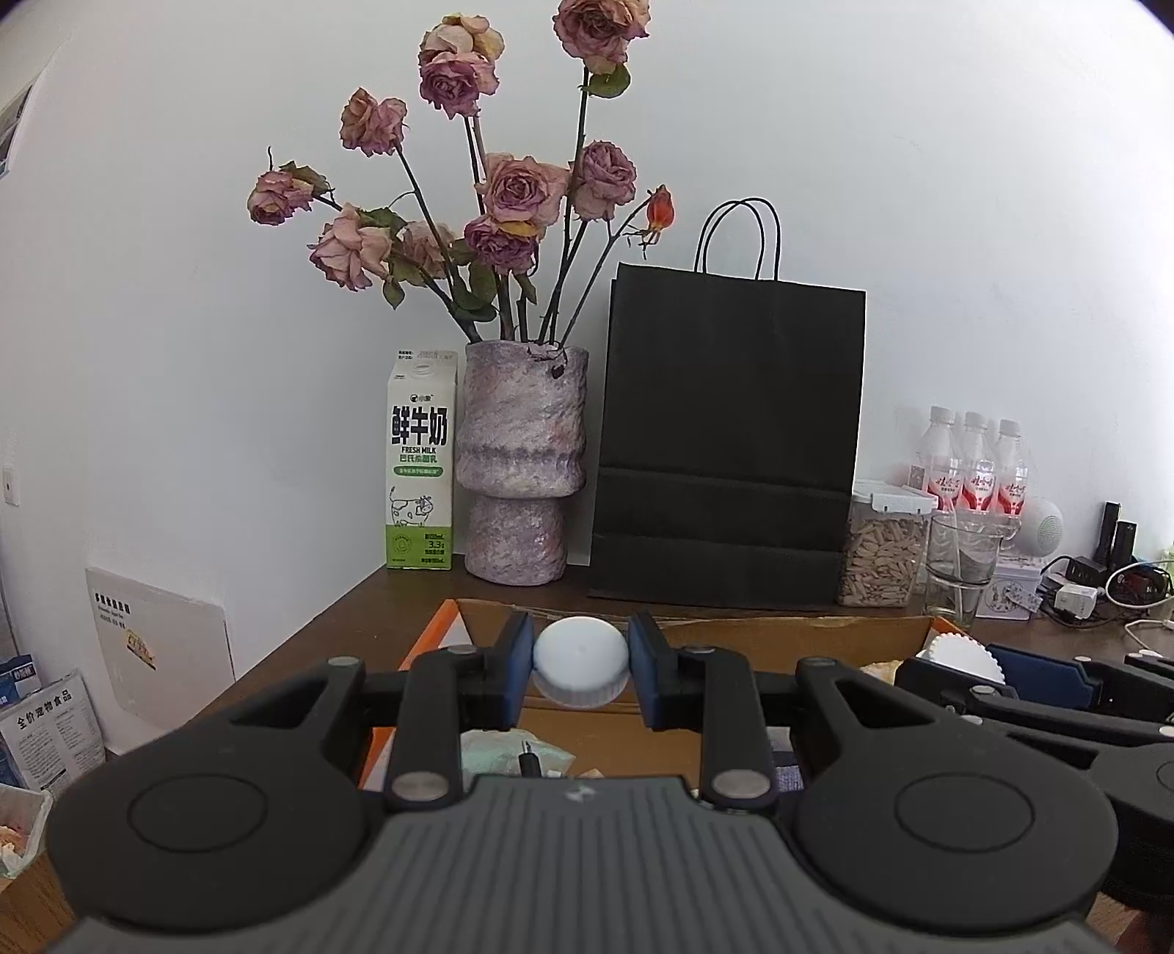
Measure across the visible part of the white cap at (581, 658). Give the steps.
True size ≈ 2.3 cm
Endpoints: (579, 709), (583, 616)
Size in pixels = √((583 − 579)² + (709 − 616)²) = 93 px
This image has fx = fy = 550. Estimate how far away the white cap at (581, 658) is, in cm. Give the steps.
Depth = focal length × true size / size in pixels = 550 × 2.3 / 93 = 13.6 cm
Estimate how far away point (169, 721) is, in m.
0.79
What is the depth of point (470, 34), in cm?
35.5
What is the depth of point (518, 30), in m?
0.53
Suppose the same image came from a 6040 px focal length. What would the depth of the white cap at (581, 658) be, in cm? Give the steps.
Depth = focal length × true size / size in pixels = 6040 × 2.3 / 93 = 149.4 cm
